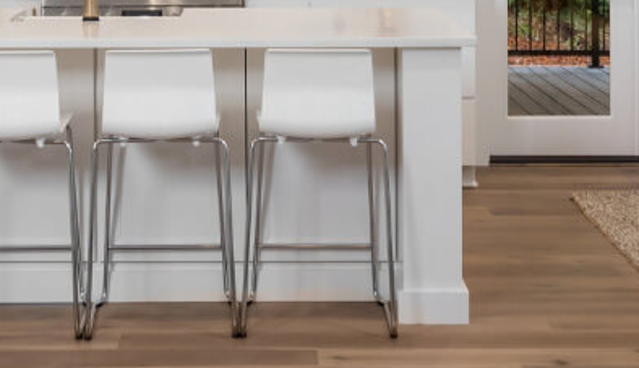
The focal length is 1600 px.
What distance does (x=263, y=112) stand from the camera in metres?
4.54

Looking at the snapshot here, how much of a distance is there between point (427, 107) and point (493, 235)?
140 cm

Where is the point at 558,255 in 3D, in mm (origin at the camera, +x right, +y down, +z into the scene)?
(836, 249, 5691)

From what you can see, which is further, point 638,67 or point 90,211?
point 638,67

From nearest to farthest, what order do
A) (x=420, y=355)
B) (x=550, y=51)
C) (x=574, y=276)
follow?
(x=420, y=355) → (x=574, y=276) → (x=550, y=51)

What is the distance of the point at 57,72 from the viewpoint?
15.6 ft

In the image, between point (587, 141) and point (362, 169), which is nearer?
point (362, 169)

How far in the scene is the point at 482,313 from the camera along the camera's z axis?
4869mm

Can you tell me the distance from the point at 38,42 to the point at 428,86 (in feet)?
3.76

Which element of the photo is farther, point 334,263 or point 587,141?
point 587,141

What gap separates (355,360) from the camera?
4.34 metres

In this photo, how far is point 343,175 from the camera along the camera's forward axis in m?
4.91

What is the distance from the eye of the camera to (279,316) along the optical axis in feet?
15.7

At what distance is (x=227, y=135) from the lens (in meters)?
4.94

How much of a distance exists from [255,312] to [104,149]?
0.68m

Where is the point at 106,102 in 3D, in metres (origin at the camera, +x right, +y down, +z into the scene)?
(-0.60, -0.23, 4.50)

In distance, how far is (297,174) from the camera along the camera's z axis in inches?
193

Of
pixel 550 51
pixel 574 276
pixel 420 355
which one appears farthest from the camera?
pixel 550 51

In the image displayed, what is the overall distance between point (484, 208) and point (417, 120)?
6.24 ft

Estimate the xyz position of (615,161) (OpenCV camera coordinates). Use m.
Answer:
(1.42, -0.11, 7.82)

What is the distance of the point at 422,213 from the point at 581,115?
10.5ft

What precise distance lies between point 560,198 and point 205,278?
2304mm

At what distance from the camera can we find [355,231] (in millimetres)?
4941
